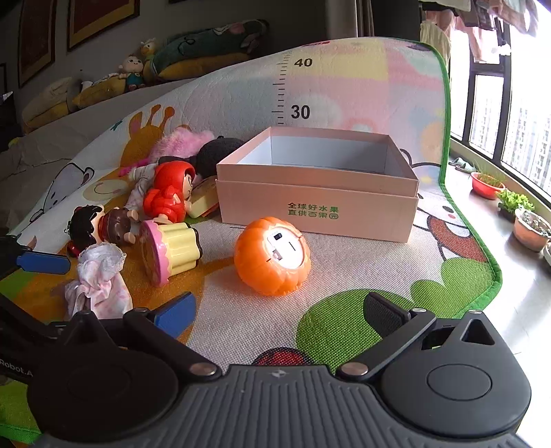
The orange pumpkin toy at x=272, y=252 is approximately 5.5 centimetres in width.
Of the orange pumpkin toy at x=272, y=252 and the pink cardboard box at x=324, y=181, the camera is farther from the pink cardboard box.
